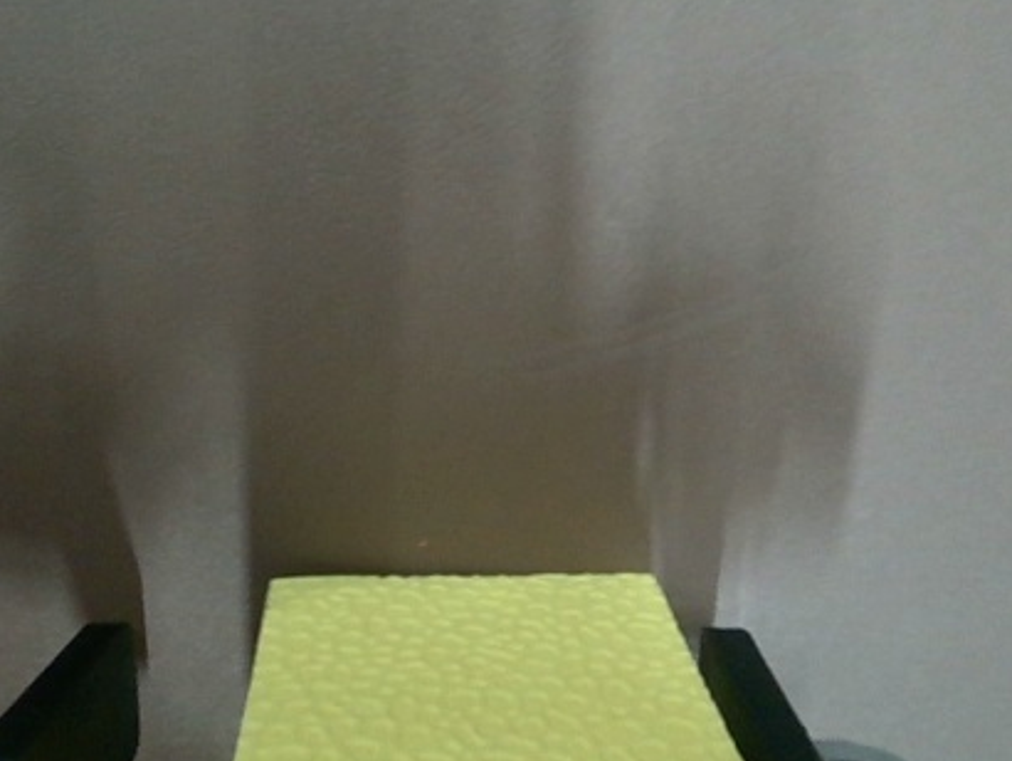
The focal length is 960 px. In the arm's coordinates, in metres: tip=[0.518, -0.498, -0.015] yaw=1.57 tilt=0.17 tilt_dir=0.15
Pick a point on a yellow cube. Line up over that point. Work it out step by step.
Yellow cube: at (482, 732)
Spot straight below the gripper: (416, 683)
Offset right in the image ≈ 0.010 m
Offset up in the image ≈ 0.024 m, after correcting for the viewing angle (in raw pixels, the point is below the landing spot)
Image right, in the arm's axes = (cos(yaw), sin(yaw)) = (cos(1.57), sin(1.57)) = (0.001, 1.000)
Image up, in the arm's axes = (-sin(yaw), cos(yaw)) = (-1.000, 0.001)
Move = offset right × image right + offset up × image up = 0.010 × (0.001, 1.000) + 0.024 × (-1.000, 0.001) = (-0.024, 0.010) m
Goal = tip + move = (0.518, -0.498) + (-0.024, 0.010) = (0.494, -0.488) m
Distance to move = √((-0.024)² + 0.010²) = 0.026 m
Lined up before the move (within 0.02 m)? 0.026 ≥ 0.02, so no
